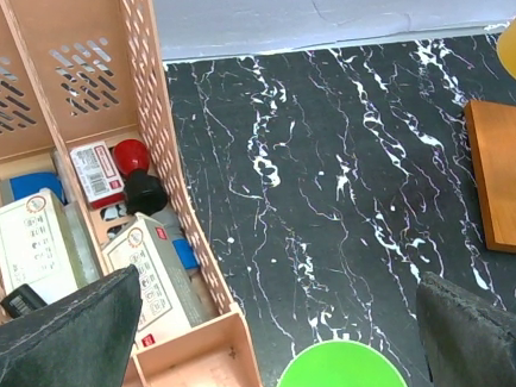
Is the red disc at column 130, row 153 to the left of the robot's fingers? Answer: yep
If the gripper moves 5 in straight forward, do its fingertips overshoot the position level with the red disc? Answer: nope
